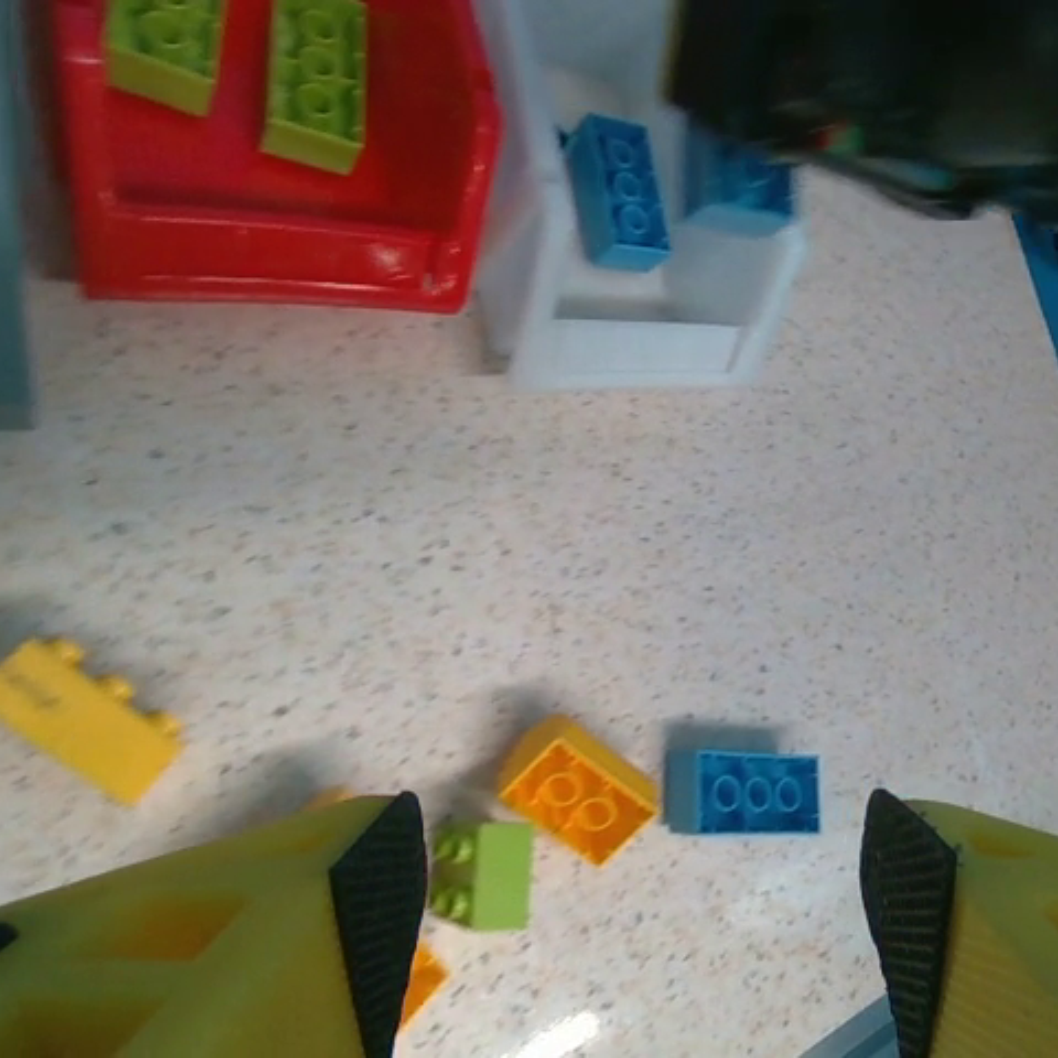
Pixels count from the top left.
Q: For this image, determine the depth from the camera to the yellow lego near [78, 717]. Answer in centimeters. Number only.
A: 21.7
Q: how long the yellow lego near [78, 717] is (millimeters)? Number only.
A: 46
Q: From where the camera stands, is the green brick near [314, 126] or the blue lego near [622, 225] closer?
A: green brick
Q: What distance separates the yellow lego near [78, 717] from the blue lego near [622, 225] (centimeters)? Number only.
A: 27.1
